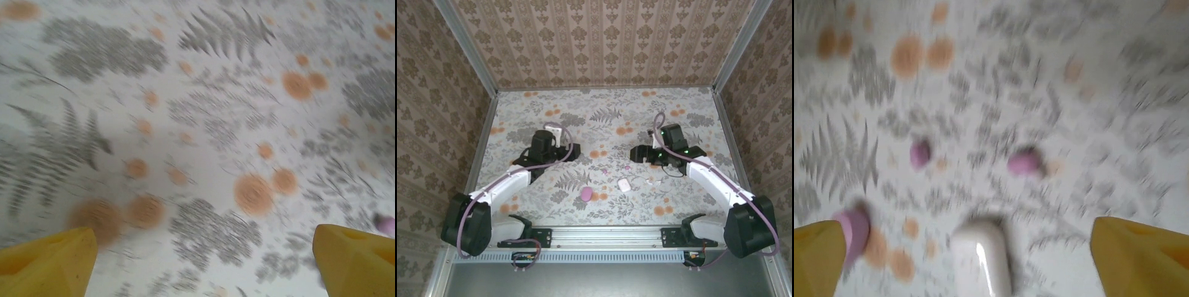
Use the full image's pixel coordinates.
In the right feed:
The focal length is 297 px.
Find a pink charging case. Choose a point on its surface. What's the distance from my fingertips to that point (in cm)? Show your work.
Where the fingertips would meet: pixel (968, 232), depth ~ 9.3 cm
Pink charging case: pixel (856, 229), depth ~ 28.7 cm
Forward = object depth - fingertip depth = 28.7 - 9.3 = 19.4 cm
Right of the fingertips ~ -10.7 cm
Down from the fingertips ~ 7.2 cm
Distance = sqrt(forward**2 + right**2 + down**2) = sqrt(19.4**2 + (-10.7)**2 + 7.2**2) = 23.3 cm
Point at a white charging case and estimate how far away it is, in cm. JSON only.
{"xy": [981, 264], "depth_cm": 21.2}
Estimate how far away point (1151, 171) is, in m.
0.17
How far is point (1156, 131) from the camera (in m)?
0.17
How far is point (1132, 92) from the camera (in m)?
0.18
